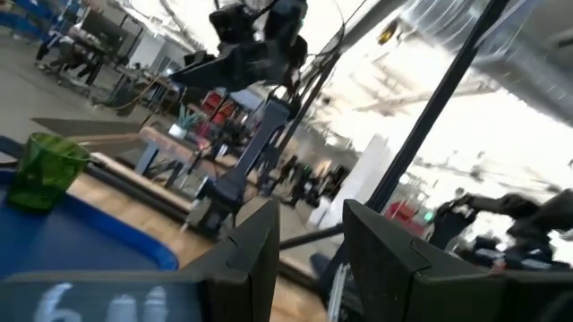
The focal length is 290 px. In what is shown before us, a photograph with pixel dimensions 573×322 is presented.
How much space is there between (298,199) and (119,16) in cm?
495.5

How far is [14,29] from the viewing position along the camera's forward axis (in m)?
4.568

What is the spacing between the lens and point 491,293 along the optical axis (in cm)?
4.0

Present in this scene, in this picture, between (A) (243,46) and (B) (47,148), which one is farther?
(B) (47,148)

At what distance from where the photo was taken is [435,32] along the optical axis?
221.0cm

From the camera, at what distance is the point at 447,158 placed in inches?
191.91

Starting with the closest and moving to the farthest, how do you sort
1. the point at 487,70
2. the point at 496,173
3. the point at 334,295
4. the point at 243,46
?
the point at 243,46 < the point at 334,295 < the point at 487,70 < the point at 496,173

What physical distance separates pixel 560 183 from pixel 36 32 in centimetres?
809.3

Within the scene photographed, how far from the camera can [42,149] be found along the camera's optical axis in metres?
0.442

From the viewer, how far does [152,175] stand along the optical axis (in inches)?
76.17

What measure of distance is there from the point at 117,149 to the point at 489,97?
4.537 metres

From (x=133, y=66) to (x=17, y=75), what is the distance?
5.072ft

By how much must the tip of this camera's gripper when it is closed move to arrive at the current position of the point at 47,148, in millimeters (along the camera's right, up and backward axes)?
(-414, 46, -371)

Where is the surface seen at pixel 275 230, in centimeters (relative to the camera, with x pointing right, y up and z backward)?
(-0.4, -1.9, -8.4)

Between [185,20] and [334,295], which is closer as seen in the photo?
[334,295]

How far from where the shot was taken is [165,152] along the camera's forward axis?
180.4 cm

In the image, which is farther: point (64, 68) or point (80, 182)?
point (64, 68)

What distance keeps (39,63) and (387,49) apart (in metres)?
5.424

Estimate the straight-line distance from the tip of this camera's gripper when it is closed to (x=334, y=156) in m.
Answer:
5.133

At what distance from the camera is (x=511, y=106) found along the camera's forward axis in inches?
132.27

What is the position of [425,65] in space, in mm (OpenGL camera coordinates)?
(1734, 1242, -3644)

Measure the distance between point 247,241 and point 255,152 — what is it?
70.8 centimetres

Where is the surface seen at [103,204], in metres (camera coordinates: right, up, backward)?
(-0.401, -0.088, -0.622)

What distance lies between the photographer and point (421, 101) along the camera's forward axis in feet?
14.950

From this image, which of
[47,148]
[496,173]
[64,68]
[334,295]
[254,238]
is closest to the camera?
[254,238]

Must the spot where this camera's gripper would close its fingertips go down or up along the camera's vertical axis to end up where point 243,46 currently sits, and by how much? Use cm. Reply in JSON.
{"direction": "up", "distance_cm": 17.9}

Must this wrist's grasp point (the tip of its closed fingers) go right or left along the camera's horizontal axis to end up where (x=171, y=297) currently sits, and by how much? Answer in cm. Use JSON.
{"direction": "left", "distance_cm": 2.5}
